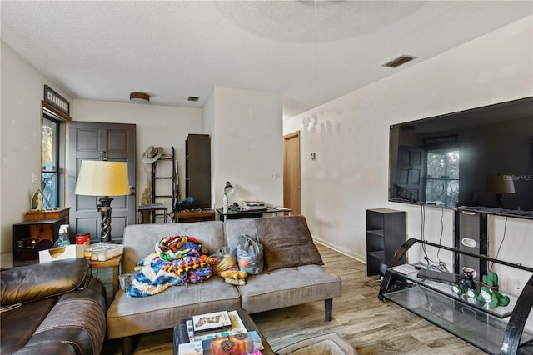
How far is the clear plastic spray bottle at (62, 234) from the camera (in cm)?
215.0
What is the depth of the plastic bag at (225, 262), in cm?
227.9
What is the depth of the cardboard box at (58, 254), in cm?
197.7
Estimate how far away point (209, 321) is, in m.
1.48
